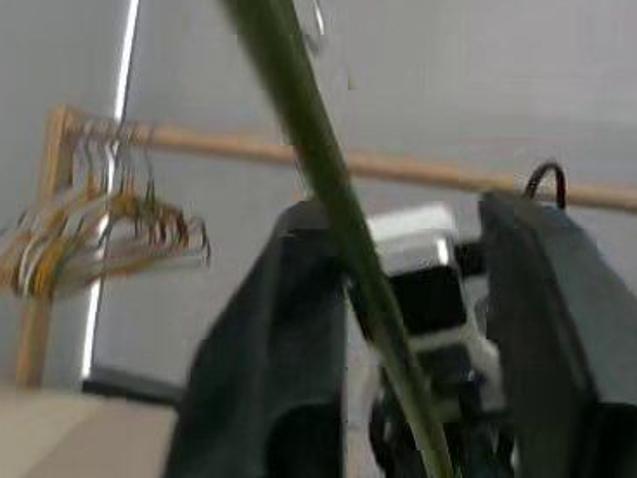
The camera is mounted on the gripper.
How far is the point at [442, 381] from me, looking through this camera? about 24.8 cm
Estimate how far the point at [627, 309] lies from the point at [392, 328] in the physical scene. about 2.8 cm
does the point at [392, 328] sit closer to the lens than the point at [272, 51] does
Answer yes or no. no
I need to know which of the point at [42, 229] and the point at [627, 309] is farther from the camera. the point at [42, 229]
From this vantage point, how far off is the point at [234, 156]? about 84.1 cm
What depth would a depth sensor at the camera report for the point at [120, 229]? about 81.9 cm
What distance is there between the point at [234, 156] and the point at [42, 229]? about 23.3 cm
